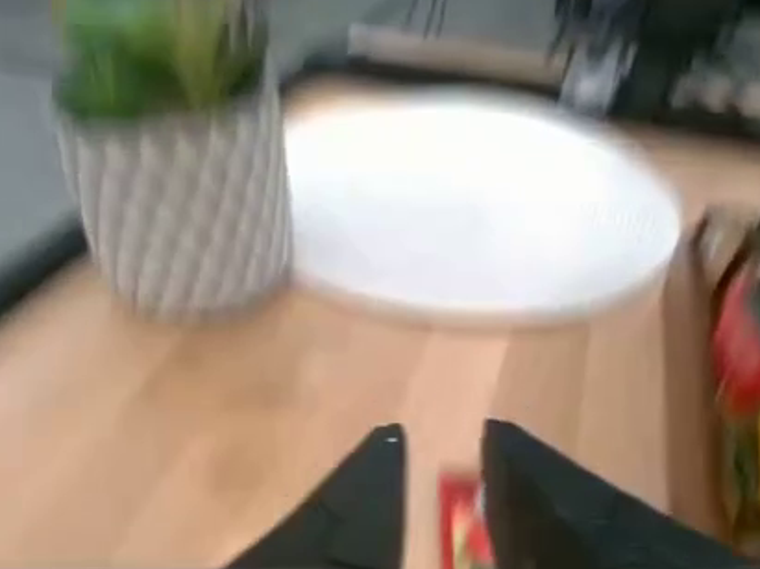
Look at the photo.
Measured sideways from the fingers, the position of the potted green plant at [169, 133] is 0.117 metres left.
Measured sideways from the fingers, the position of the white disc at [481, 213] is 0.069 metres right.
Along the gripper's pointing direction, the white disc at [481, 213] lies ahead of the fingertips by 0.394 metres.
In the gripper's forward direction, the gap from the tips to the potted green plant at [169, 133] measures 0.217 metres.
